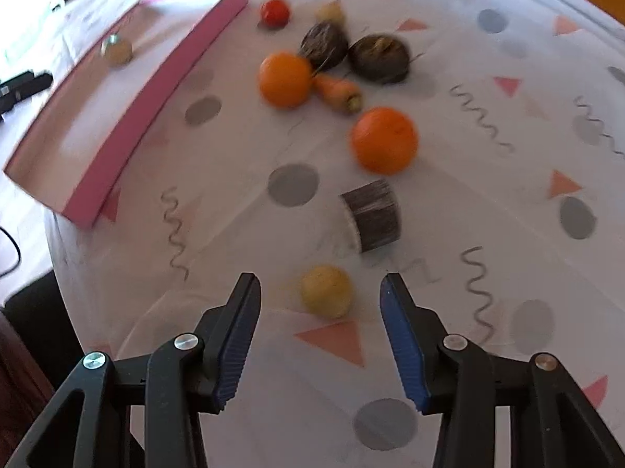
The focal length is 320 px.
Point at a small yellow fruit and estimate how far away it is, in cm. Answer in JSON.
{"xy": [328, 291], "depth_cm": 14.1}
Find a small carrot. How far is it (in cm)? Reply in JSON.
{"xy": [340, 92], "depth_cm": 20.0}
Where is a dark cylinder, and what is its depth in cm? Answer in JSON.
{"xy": [372, 216], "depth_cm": 14.9}
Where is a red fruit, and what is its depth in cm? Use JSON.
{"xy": [274, 12], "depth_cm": 26.1}
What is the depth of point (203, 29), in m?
0.259
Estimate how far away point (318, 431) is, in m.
0.125
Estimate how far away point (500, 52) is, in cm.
22.9
